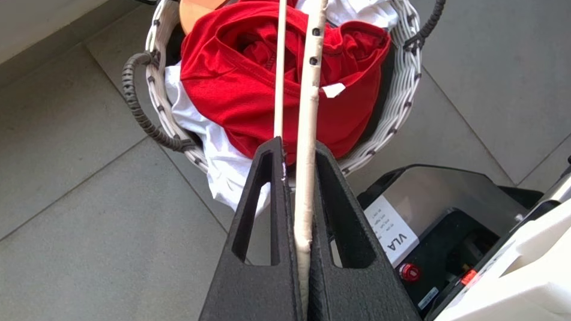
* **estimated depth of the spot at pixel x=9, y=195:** 29 inches
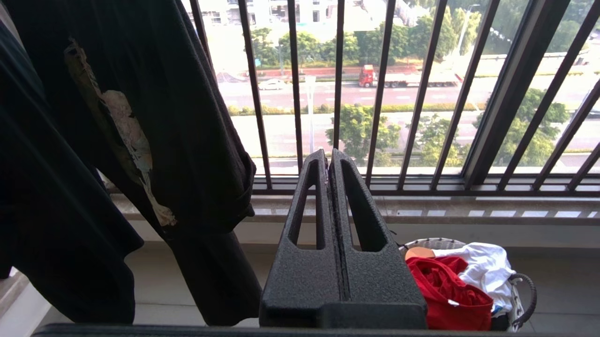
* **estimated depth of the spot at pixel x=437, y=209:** 48 inches
